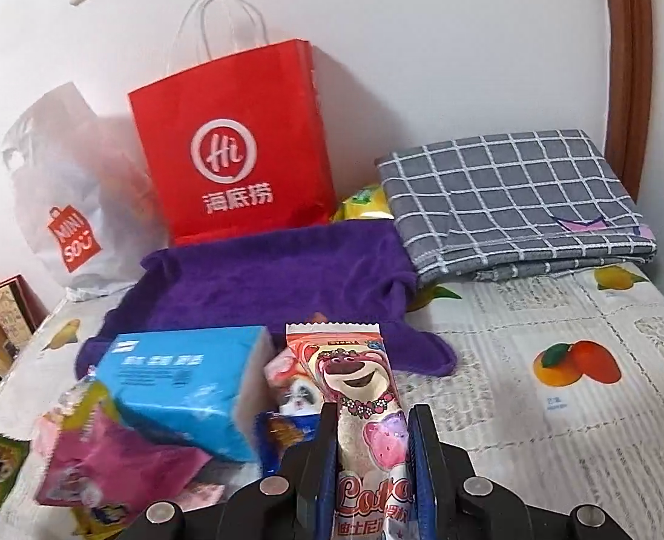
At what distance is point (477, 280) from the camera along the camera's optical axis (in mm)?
372

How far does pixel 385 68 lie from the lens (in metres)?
0.466

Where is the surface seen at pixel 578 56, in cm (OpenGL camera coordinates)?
(35.6, 34.7, -41.1)

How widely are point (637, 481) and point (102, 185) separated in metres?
0.637

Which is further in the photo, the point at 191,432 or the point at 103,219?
the point at 103,219

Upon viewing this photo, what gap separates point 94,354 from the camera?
0.335 metres

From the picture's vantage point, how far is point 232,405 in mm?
215

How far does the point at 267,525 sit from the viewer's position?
0.061m

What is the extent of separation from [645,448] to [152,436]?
0.363 meters

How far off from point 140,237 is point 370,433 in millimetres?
494

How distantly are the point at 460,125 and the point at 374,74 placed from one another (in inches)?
5.70

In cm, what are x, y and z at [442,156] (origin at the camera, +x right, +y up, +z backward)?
(14.7, 16.0, -48.1)

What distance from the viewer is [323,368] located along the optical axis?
13.1 cm

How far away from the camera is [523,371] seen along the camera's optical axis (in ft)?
0.842

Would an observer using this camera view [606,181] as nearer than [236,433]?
No

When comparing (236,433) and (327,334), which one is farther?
(236,433)

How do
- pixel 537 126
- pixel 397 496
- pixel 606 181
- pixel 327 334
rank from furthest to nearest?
1. pixel 537 126
2. pixel 606 181
3. pixel 327 334
4. pixel 397 496

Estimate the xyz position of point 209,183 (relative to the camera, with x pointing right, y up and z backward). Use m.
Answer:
(-0.160, 0.114, -0.458)

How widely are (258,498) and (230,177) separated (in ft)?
1.423

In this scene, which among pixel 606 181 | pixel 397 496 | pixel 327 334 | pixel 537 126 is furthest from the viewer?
pixel 537 126

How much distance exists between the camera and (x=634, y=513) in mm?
132

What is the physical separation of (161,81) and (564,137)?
557mm

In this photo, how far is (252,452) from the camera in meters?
0.227
